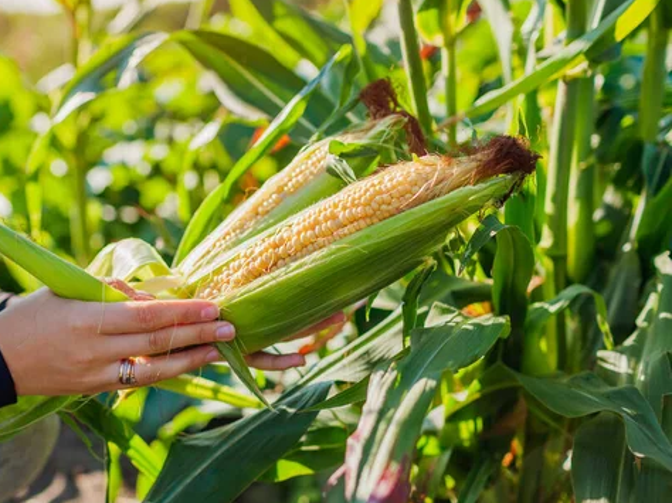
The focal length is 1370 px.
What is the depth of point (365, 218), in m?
0.878
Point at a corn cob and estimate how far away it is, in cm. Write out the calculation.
Position in the image: (363, 208)
Edges: (196, 294), (519, 143)
Size in the image = √((519 − 196)² + (294 − 143)²) = 357 px
True size ≈ 23.0 cm
Distance = focal length × true size / size in the image = 1370 × 23.0 / 357 = 88.3 cm
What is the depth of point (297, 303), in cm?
89.8
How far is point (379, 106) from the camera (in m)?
1.031
